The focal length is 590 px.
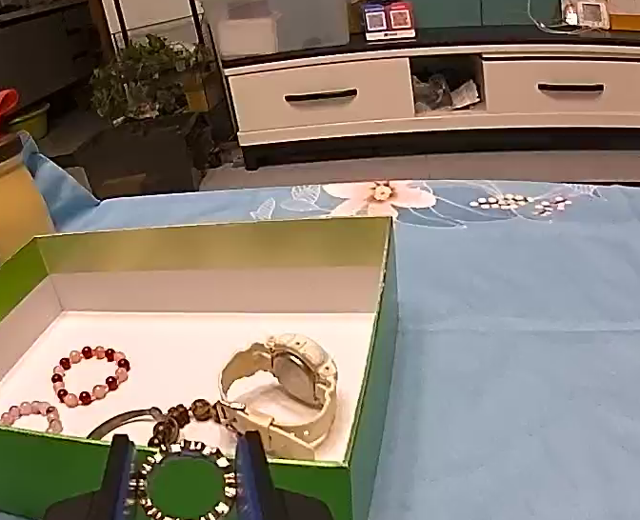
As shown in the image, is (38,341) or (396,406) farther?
(38,341)

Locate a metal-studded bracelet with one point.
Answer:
[186, 489]

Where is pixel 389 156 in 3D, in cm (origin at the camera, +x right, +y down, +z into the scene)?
(24.4, -35.2, 199.3)

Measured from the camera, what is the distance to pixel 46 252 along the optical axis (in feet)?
1.390

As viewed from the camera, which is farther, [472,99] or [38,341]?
[472,99]

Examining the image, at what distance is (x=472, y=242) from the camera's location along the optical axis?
482 millimetres

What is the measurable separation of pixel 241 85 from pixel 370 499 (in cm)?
178.1

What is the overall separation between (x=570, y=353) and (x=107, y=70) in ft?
6.507

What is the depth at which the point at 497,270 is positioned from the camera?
439 mm

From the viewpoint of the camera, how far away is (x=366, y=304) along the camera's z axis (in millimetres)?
397

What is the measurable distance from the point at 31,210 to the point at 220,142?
5.464ft

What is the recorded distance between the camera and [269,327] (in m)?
0.400

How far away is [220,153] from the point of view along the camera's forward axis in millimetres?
2129

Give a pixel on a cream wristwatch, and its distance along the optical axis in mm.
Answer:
[286,389], 342 mm

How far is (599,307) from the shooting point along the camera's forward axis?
0.381 metres

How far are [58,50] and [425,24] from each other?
2523 millimetres

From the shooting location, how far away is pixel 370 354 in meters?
0.247

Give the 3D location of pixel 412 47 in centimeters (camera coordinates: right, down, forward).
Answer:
(31.6, -67.0, 177.0)

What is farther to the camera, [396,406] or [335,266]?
[335,266]
